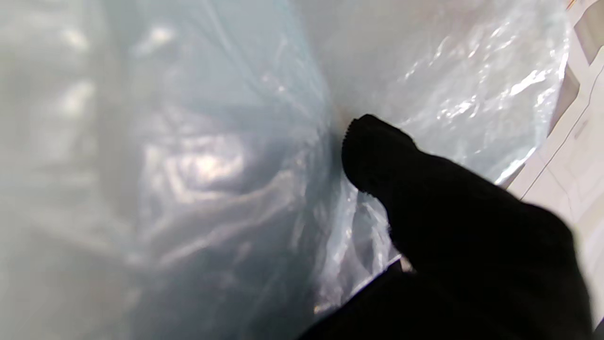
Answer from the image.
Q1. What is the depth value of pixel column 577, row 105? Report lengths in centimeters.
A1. Roughly 63.5 centimeters

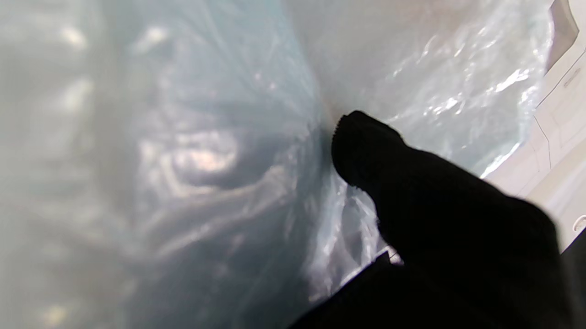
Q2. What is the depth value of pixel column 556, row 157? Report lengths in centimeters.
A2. Roughly 65.3 centimeters

